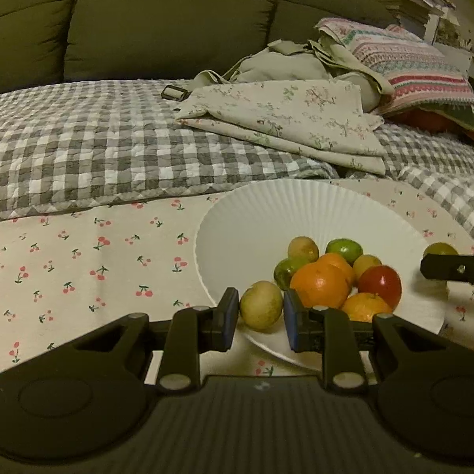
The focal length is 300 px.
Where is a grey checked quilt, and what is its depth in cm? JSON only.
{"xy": [84, 144], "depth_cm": 28.9}
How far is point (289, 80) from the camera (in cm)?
54.7
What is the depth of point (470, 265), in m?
0.128
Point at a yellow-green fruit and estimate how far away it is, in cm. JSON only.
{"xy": [261, 301], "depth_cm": 14.7}
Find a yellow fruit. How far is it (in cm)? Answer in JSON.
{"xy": [360, 306], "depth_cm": 17.4}
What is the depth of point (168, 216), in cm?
29.0
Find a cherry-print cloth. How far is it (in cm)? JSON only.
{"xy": [31, 284], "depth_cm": 19.2}
